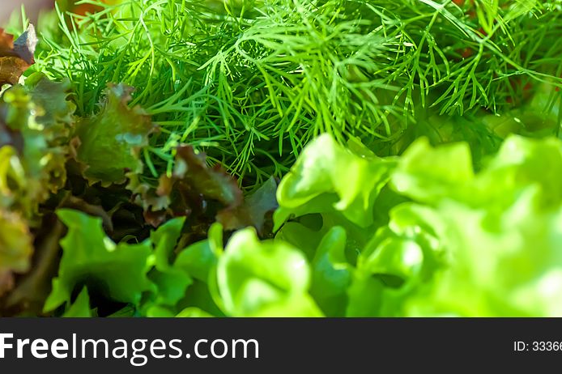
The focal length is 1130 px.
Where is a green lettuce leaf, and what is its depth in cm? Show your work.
Position in the image: (98, 263)
Edges: (63, 251), (152, 283)
Size in pixels = √((152 − 63)² + (283 − 251)²) = 95 px
Real size ≈ 2.9 cm
Distance from the camera = focal length × real size ÷ size in pixels = 1130 × 2.9 ÷ 95 = 34.5 cm
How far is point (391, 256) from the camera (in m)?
0.339
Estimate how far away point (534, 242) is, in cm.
30.2
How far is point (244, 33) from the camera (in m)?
0.374
